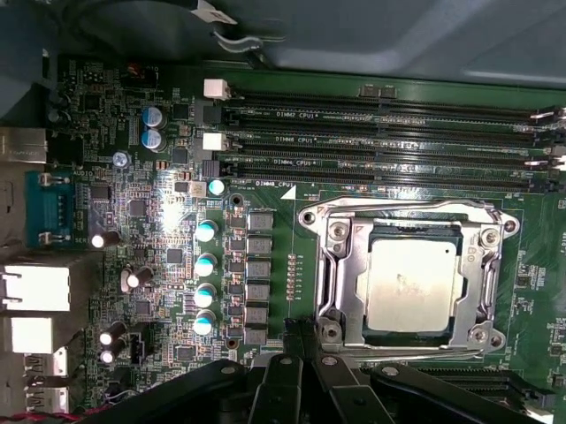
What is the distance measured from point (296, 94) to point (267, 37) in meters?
0.03

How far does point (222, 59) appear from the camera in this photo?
0.483 feet

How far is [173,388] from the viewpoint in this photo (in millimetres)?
88

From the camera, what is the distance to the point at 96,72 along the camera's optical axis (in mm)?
148

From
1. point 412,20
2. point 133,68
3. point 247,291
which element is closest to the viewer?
point 412,20

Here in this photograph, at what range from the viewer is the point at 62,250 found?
150 millimetres

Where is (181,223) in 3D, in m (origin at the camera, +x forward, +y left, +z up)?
(0.157, 0.044, -0.002)

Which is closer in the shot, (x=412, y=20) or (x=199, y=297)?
(x=412, y=20)

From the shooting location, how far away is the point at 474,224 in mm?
157

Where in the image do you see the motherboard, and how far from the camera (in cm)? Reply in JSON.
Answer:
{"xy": [177, 221], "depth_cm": 15.7}

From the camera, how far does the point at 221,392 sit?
0.309 ft

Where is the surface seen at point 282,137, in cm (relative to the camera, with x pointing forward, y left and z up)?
(15.4, -0.1, 3.6)

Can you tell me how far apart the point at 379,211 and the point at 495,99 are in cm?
7.2

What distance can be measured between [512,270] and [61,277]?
0.20m

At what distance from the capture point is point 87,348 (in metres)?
0.16

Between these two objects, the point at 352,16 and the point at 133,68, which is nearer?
the point at 352,16

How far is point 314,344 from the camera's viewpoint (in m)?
0.13
